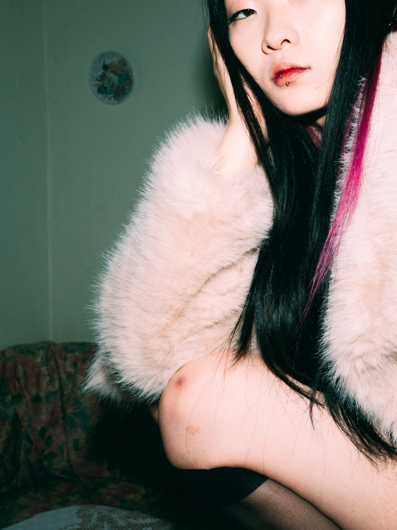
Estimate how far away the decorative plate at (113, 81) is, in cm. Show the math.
Edges: (111, 51), (111, 104)
Actual span ≈ 12.0 cm
Span in pixels = 104 − 51 = 53 px
Focal length ≈ 770 px
Depth = focal length × actual span ÷ span in pixels = 770 × 12.0 ÷ 53 = 174.3 cm
